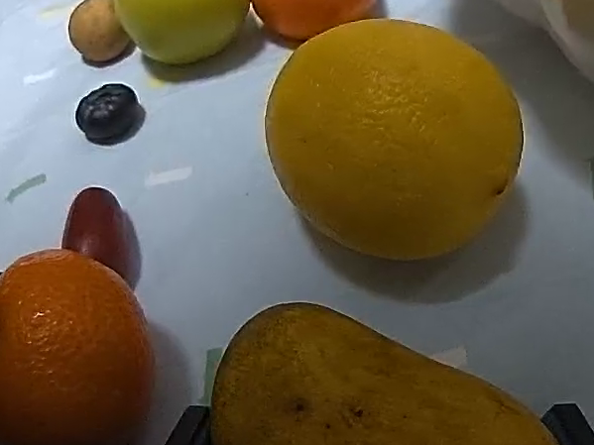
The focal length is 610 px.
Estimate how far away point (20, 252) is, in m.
0.161
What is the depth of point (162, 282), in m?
0.153
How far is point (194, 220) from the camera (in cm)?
16.4
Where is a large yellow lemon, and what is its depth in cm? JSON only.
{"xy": [396, 138], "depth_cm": 11.6}
